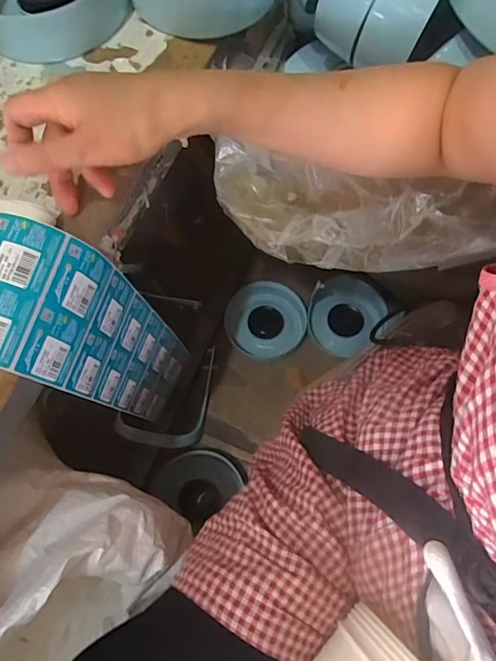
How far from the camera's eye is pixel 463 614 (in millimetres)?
315

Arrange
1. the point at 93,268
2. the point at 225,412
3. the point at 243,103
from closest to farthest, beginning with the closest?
the point at 243,103, the point at 93,268, the point at 225,412

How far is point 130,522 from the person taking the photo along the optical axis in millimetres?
473

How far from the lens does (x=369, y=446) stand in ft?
1.400

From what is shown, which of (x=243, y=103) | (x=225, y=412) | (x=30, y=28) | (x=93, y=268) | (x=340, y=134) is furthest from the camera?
(x=225, y=412)

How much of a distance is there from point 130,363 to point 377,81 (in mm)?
352

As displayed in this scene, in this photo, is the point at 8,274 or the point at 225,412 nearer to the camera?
the point at 8,274

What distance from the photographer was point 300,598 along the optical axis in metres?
0.396

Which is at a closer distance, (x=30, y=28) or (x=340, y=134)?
(x=340, y=134)

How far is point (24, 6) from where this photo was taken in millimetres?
446

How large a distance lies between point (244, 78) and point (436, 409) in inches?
11.69

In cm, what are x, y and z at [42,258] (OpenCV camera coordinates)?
(-15.5, -5.4, 35.1)

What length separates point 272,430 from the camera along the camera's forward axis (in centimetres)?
89.6

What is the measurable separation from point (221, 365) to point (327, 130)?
2.122 ft

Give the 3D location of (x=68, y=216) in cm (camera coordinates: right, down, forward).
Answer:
(-14.7, -9.3, 38.0)

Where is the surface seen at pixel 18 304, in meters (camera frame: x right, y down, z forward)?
(-0.166, -0.019, 0.339)

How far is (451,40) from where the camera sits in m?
0.431

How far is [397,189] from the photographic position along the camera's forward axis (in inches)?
17.50

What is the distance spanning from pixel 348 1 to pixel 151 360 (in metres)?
0.425

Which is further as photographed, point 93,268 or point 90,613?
point 90,613

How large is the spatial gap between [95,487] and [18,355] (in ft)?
0.709

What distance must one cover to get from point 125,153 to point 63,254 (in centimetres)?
10.1

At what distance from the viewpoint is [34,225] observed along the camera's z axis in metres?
0.353
